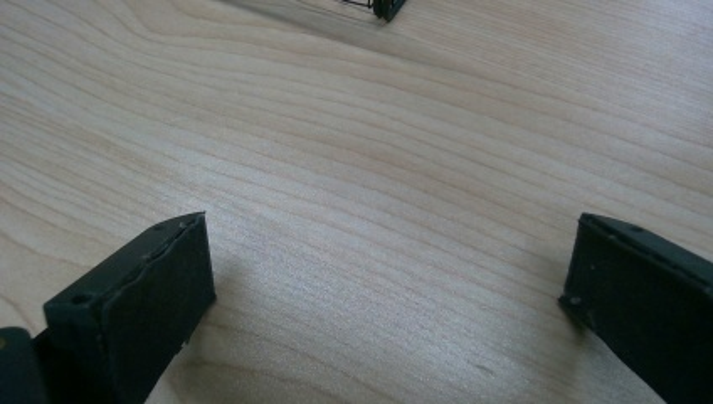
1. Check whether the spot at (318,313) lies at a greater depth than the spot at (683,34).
no
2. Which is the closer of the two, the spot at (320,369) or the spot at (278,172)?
the spot at (320,369)
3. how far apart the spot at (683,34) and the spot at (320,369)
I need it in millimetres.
184mm
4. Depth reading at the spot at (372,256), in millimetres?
107mm
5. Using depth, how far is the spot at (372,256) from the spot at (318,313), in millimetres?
22mm
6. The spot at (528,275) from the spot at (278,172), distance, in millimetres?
82mm
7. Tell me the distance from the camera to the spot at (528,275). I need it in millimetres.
104mm
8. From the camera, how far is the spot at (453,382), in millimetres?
92mm
